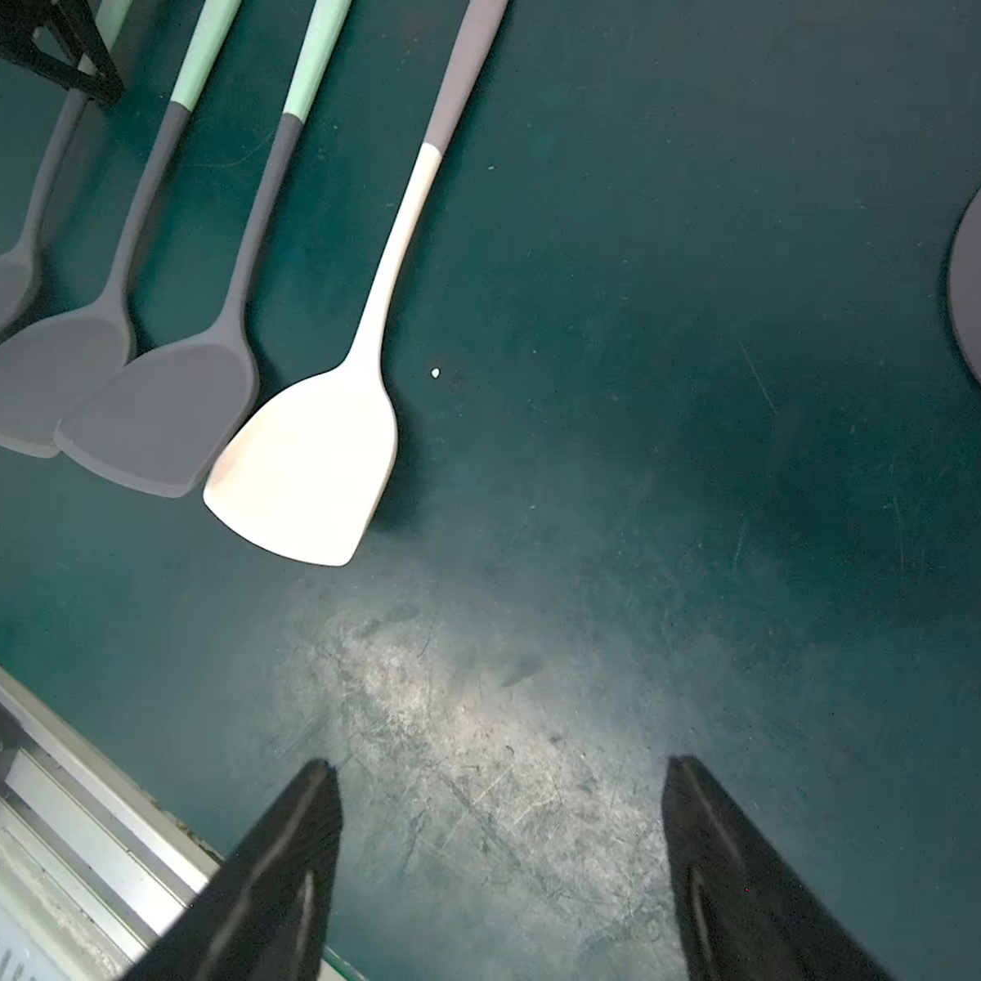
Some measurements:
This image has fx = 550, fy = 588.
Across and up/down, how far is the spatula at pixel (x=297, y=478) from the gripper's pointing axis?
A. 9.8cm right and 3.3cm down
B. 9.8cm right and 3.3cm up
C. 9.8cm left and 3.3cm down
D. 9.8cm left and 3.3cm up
C
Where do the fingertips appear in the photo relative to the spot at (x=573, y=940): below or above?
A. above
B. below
A
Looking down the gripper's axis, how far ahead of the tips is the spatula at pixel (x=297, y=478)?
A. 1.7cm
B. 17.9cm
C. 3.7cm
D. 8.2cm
B
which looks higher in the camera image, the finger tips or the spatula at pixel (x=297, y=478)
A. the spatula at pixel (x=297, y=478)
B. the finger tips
A
